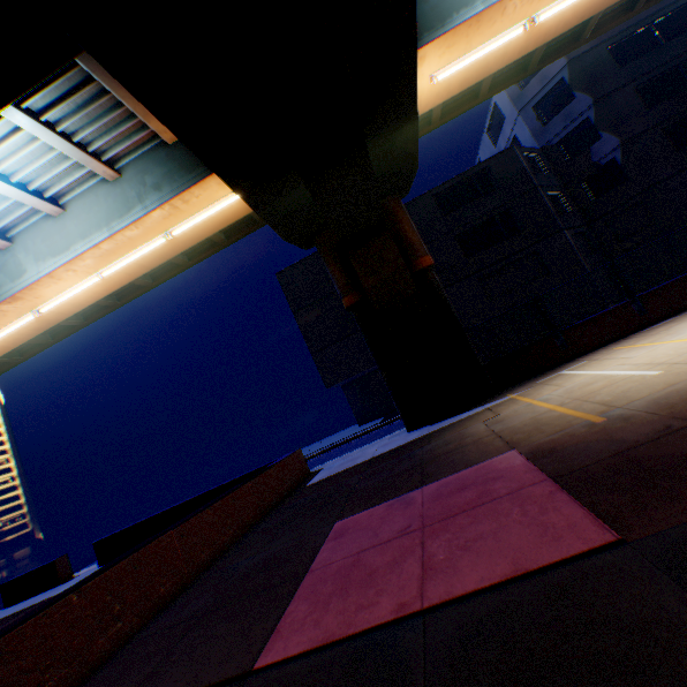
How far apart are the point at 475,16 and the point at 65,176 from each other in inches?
387

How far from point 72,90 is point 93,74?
0.84 metres

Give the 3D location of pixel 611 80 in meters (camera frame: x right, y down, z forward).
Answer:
(15.69, -15.41, 21.46)

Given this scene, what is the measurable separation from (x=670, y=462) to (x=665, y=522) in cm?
97

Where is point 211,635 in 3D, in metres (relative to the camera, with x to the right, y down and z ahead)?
(-1.41, 3.12, 3.97)

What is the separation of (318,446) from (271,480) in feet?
53.5

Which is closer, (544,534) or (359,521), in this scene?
(544,534)

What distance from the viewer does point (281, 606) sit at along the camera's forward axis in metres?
3.88

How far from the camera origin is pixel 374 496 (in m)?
6.41

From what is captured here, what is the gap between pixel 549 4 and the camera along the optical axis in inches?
316

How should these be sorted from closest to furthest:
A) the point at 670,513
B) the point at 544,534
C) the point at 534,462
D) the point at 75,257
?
the point at 670,513, the point at 544,534, the point at 534,462, the point at 75,257

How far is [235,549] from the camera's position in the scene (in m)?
7.18

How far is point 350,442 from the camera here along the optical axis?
21.2 m

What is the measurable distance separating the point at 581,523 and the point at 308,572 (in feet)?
10.1

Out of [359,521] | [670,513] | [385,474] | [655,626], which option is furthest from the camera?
[385,474]

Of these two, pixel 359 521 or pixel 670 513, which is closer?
pixel 670 513

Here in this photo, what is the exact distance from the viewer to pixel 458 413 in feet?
36.6

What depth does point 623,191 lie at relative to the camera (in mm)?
21763

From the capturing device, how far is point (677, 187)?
66.8 feet

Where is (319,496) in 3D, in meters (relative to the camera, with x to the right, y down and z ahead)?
(-0.54, 3.49, 8.45)

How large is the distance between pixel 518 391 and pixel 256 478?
24.4ft

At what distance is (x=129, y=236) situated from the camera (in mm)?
9244
